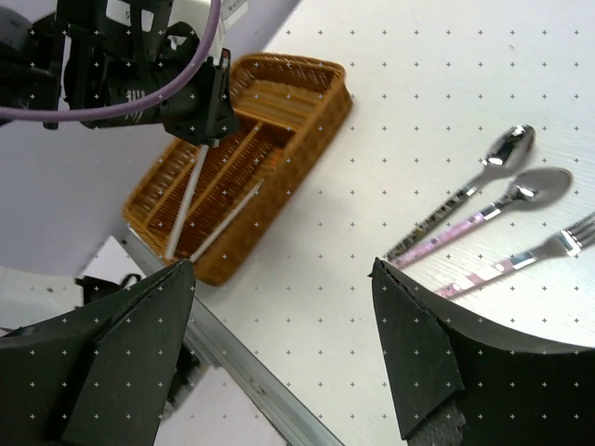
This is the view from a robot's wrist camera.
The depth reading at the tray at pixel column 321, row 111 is 0.522 meters.
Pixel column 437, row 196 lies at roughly 0.439 meters from the camera.
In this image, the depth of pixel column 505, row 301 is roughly 0.354 meters.
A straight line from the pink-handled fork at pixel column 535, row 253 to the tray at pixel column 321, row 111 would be 0.323 meters long.
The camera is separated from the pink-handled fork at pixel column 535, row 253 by 0.357 meters.
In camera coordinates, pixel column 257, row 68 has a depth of 0.710 meters.
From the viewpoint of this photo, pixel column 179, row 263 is 0.136 meters away.
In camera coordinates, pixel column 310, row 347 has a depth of 0.433 meters.
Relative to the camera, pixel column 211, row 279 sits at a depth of 0.519 meters.
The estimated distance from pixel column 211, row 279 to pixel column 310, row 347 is 0.177 meters.
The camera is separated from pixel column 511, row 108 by 0.443 meters.
